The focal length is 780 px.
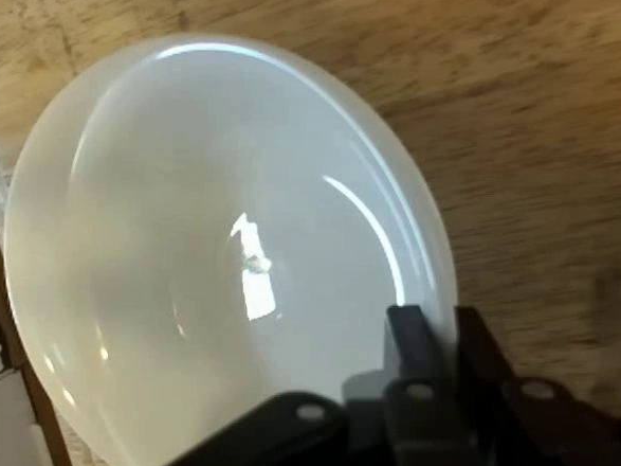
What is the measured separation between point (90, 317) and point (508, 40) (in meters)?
0.140

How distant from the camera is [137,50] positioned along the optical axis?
0.199 meters

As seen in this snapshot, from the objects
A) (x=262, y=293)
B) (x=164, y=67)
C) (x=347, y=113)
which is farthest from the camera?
(x=262, y=293)

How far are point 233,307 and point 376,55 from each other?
0.082m

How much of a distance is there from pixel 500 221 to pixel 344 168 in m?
0.049

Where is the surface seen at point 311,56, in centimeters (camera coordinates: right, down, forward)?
(0.0, -5.0, 22.3)

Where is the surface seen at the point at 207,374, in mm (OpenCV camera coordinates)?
(-31, 42, 228)

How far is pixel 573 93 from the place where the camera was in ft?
0.657

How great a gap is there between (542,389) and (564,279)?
88mm

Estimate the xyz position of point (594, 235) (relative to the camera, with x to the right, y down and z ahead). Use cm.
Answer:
(7.4, 0.1, 20.6)

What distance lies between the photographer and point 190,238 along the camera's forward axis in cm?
22.1

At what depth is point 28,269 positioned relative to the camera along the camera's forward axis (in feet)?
0.725

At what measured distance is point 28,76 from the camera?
25.8cm

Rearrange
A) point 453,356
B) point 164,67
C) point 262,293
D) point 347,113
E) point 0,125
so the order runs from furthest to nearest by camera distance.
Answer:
point 0,125
point 262,293
point 164,67
point 347,113
point 453,356

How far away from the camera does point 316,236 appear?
208 mm

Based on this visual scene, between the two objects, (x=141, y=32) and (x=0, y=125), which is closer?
(x=141, y=32)

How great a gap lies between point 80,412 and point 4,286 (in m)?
1.352

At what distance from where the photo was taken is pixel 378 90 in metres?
0.218

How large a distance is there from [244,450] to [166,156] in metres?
0.119

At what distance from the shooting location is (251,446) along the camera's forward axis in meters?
0.110

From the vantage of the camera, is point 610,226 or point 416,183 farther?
point 610,226

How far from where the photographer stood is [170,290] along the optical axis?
22.7 centimetres

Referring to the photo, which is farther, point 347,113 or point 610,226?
point 610,226
